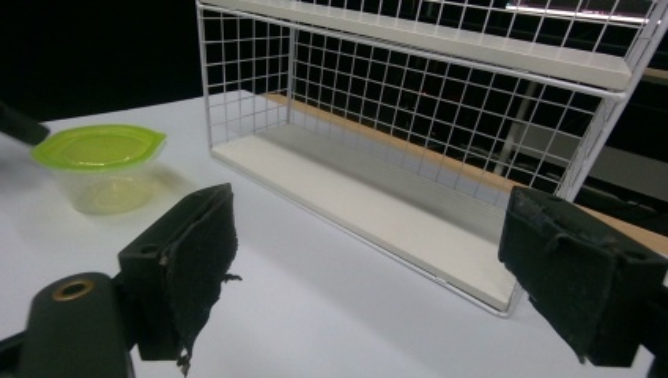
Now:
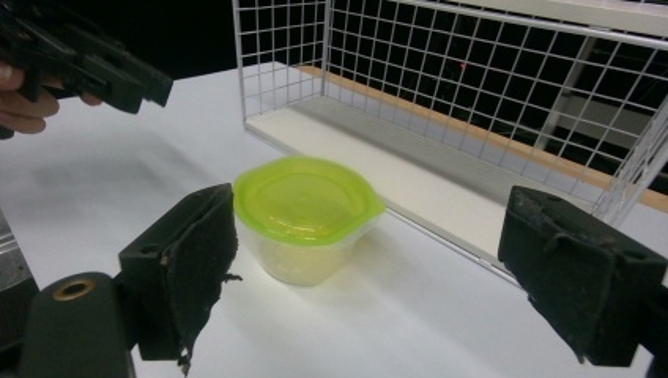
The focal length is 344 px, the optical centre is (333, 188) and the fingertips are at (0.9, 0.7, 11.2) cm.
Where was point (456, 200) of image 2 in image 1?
[414, 222]
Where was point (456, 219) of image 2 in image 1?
[414, 240]
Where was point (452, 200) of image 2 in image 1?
[411, 222]
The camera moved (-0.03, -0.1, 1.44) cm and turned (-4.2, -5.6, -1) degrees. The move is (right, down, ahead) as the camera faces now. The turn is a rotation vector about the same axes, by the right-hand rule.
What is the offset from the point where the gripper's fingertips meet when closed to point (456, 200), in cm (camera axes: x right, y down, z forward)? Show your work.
Same point in image 1: (414, 222)
Lens distortion: small
With the camera's turn undone = (414, 222) rotated by (4.2, 5.6, 1) degrees = (450, 199)
Disparity in x = 450 - 456 = -6 px, too small to triangulate
Depth ≈ 34.6 cm
Right of the camera = (x - centre x) × depth / focal length = (456 - 333) × 34.6 / 344 = 12.4 cm
Down from the camera = (y - centre y) × depth / focal length = (200 - 188) × 34.6 / 344 = 1.2 cm
Offset = (right, down, depth) - fingertips = (12.4, 1.2, 34.6) - (0.9, 0.7, 11.2) = (11.5, 0.5, 23.4) cm
Between the fingers? no
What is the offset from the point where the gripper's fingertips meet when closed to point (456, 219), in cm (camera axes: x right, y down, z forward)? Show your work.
Same point in image 1: (414, 240)
Lens distortion: small
With the camera's turn undone = (414, 240) rotated by (4.2, 5.6, 1) degrees = (449, 217)
Disparity in x = 449 - 456 = -7 px, too small to triangulate
Depth ≈ 32.2 cm
Right of the camera = (x - centre x) × depth / focal length = (456 - 333) × 32.2 / 344 = 11.5 cm
Down from the camera = (y - centre y) × depth / focal length = (219 - 188) × 32.2 / 344 = 2.9 cm
Offset = (right, down, depth) - fingertips = (11.5, 2.9, 32.2) - (0.9, 0.7, 11.2) = (10.6, 2.2, 21.0) cm
Between the fingers? no
